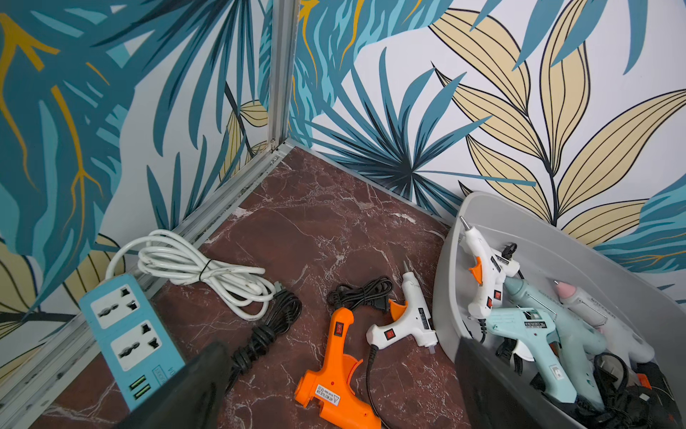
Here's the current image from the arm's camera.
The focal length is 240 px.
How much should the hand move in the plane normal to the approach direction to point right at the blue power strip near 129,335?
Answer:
22.1 cm left, 13.0 cm down.
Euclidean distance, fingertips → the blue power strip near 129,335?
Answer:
27.7 cm.
